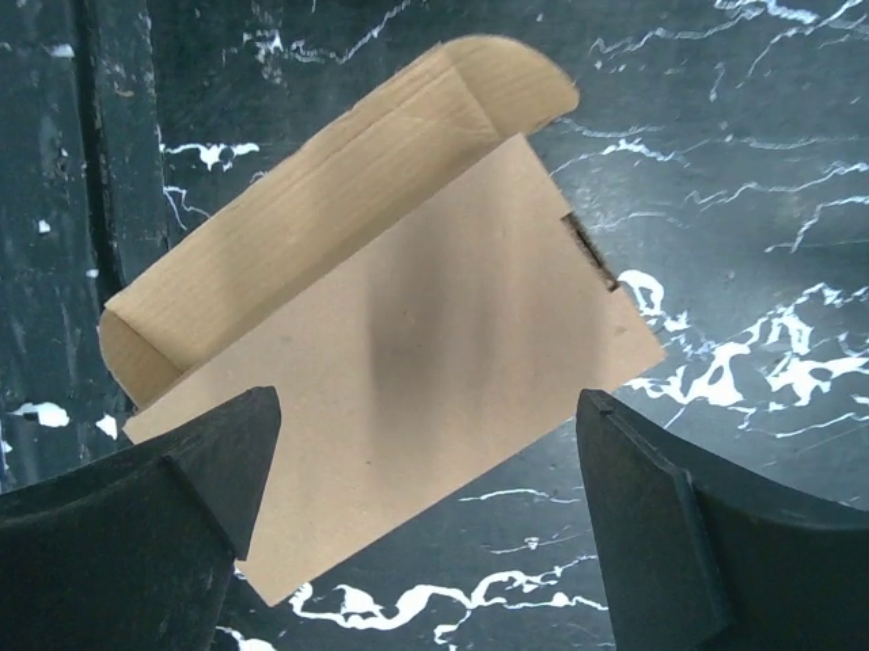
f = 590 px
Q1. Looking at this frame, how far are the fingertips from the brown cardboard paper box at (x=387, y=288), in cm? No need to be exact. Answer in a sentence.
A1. The brown cardboard paper box at (x=387, y=288) is located 6 centimetres from the end effector's fingertips.

